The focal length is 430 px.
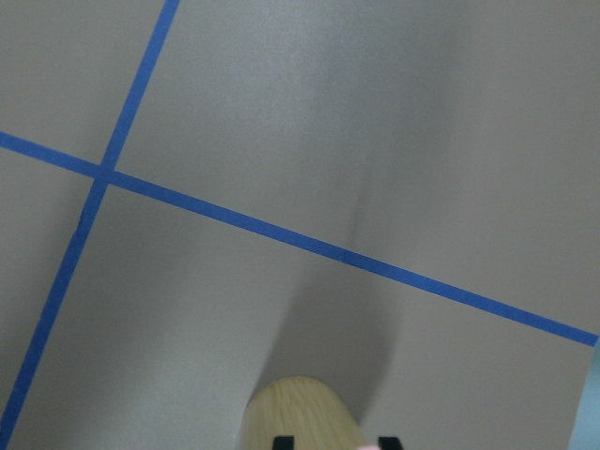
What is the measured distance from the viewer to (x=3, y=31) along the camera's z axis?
0.305 metres

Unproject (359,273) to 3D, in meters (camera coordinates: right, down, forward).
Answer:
(0.044, 0.037, 0.325)

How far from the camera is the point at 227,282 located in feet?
1.028

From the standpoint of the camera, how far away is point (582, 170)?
35.2 cm

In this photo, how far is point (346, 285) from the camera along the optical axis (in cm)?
32.3

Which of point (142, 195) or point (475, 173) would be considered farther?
point (475, 173)

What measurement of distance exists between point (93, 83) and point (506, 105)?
1.037ft

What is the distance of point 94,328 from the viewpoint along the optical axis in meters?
0.300

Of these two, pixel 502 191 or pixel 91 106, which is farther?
pixel 502 191

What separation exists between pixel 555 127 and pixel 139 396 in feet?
1.245

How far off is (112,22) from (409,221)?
0.864 ft

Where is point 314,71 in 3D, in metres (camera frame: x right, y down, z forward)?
(0.010, -0.116, 0.331)

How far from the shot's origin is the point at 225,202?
31.6 cm

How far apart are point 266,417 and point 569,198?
11.35 inches

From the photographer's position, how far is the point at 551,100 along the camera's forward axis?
35.3 cm

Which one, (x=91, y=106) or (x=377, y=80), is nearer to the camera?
(x=91, y=106)

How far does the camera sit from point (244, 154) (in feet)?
1.051

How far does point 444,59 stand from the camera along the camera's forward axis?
344 millimetres

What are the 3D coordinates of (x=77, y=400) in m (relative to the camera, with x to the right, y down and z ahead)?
(-0.153, 0.121, 0.296)

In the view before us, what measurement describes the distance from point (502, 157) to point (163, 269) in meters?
0.274

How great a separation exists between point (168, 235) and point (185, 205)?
25 mm
